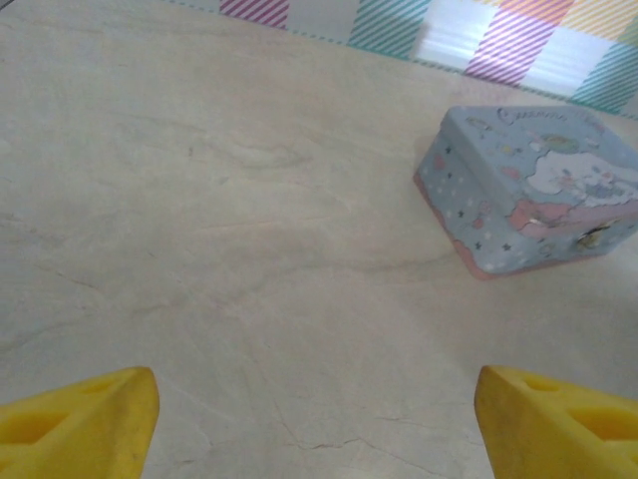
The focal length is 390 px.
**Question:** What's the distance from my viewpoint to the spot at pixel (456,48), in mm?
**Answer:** Close to 534 mm.

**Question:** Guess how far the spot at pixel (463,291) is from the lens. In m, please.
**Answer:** The spot at pixel (463,291) sits about 0.303 m away.

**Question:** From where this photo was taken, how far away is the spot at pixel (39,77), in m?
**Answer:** 0.342 m, roughly.

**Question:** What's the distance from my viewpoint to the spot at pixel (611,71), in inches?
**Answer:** Around 21.7 in.

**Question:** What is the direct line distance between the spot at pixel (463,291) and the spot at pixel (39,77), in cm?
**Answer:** I'd say 40.5 cm.

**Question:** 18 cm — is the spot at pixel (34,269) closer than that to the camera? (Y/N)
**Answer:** N

